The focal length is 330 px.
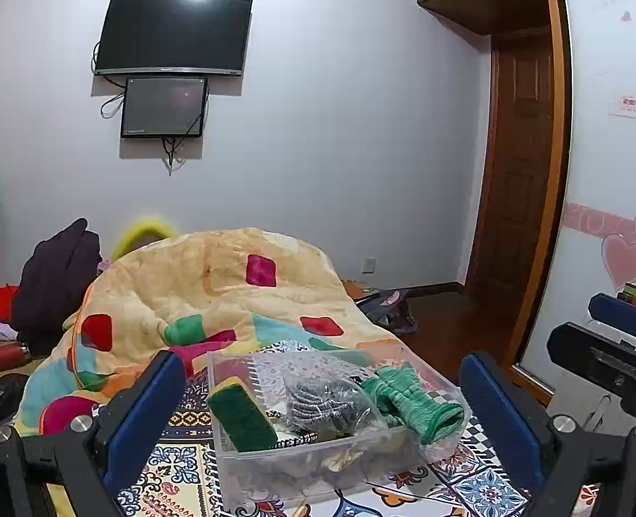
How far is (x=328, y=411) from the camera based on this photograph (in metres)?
0.26

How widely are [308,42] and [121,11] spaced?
3.269ft

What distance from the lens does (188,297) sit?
2.499 ft

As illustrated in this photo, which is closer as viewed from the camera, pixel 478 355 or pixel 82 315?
pixel 478 355

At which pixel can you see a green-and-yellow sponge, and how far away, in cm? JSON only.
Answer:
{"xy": [242, 415], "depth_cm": 22.9}

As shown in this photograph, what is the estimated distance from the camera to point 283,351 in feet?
1.56

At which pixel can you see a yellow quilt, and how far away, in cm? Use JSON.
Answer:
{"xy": [226, 283], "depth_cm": 81.4}

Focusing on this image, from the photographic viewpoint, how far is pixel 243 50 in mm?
1335

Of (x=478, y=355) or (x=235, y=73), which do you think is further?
(x=235, y=73)

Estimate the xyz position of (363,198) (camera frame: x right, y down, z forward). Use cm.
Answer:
(26.8, -35.3, 191.3)

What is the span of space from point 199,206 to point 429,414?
5.017ft

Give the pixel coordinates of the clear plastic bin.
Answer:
[318, 466]

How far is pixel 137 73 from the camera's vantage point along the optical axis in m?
1.18

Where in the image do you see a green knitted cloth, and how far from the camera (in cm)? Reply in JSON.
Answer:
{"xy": [417, 404], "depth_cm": 26.7}

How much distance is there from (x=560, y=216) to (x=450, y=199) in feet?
3.70

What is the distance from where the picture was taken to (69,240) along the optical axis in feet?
2.62

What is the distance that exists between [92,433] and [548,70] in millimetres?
2399

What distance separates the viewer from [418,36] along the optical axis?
1.71 meters

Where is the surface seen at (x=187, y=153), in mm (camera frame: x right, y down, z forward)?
(-628, -505, 1460)

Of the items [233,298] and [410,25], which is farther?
[410,25]

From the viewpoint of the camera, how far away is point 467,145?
6.909 ft
